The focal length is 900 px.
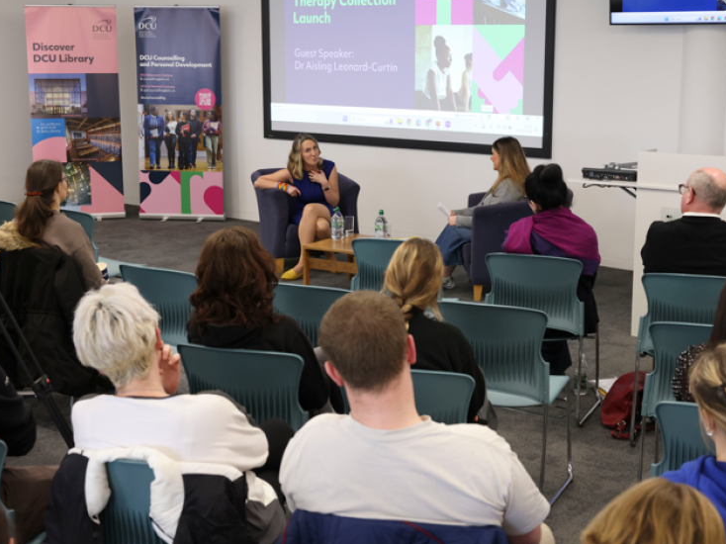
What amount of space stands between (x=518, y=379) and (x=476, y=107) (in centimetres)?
497

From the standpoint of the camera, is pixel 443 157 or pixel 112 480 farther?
pixel 443 157

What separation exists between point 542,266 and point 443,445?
2499 mm

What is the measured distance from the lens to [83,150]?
10.1 metres

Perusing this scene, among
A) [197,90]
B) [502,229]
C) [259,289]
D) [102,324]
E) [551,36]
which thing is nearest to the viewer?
[102,324]

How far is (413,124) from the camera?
852 centimetres

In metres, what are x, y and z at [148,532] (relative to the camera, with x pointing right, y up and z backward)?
(-0.50, -0.61, -2.13)

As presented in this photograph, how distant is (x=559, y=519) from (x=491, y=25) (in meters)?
5.47

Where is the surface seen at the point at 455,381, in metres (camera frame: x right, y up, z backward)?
(0.27, -0.32, -2.65)

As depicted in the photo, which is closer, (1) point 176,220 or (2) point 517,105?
(2) point 517,105

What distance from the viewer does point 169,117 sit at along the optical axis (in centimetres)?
984

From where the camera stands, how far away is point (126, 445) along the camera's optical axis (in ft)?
6.97

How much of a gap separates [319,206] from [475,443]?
565 centimetres

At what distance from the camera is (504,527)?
6.23 feet

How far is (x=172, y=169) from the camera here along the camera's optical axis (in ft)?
32.4

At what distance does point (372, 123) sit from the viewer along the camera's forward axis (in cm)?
878

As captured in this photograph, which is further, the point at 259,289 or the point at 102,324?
the point at 259,289

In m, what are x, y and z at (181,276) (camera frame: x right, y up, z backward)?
(-0.80, -0.02, -4.04)

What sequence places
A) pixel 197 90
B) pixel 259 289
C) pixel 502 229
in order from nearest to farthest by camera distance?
pixel 259 289 < pixel 502 229 < pixel 197 90

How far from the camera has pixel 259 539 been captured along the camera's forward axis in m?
2.20

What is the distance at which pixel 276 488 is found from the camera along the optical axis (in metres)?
2.55

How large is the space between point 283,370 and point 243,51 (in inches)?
287

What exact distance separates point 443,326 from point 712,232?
71.1 inches
